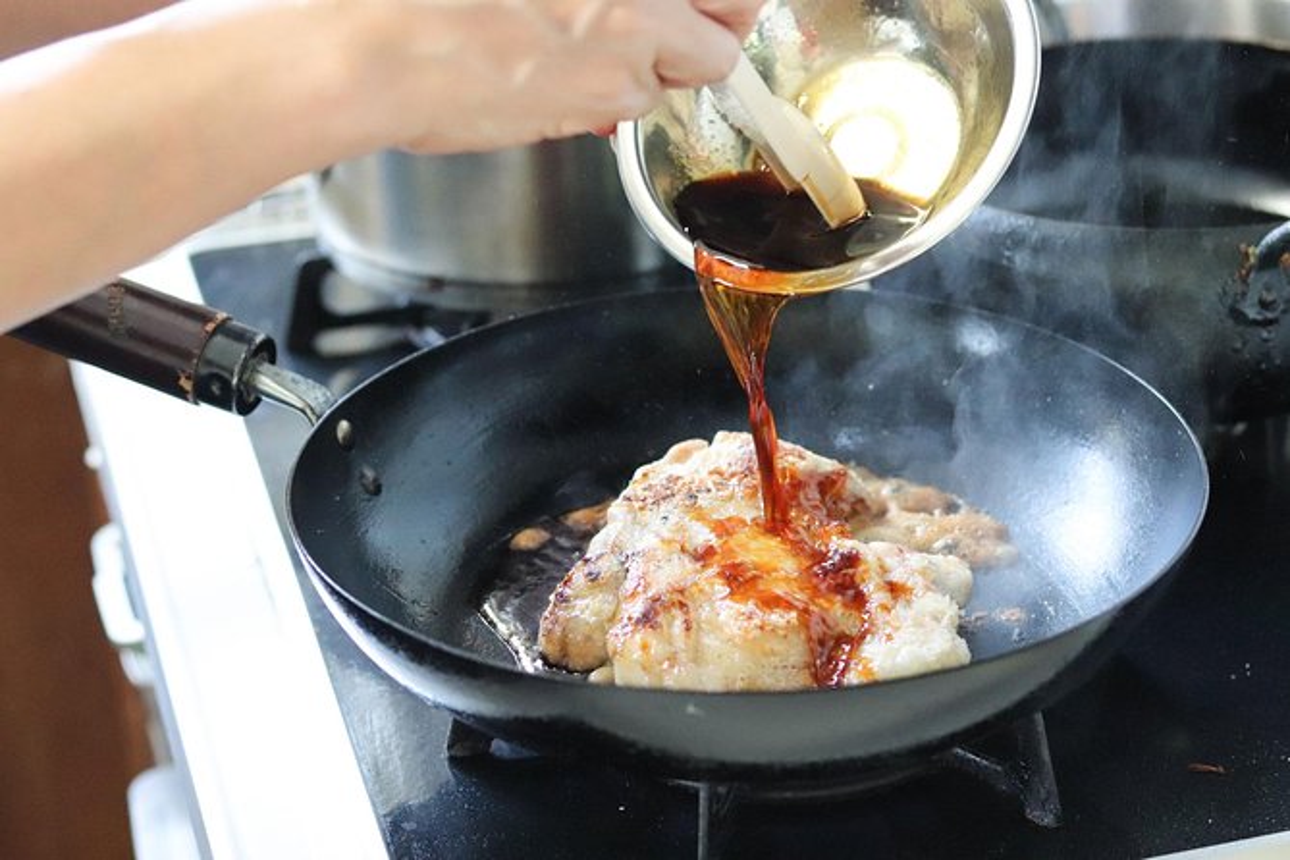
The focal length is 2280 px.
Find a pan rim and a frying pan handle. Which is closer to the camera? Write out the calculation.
Pan rim: at (803, 693), depth ~ 61.1 cm
Frying pan handle: at (174, 348), depth ~ 75.9 cm
Depths: 61.1 < 75.9
Answer: pan rim
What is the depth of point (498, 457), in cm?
85.2
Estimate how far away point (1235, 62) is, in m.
0.93
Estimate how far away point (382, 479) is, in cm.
80.3
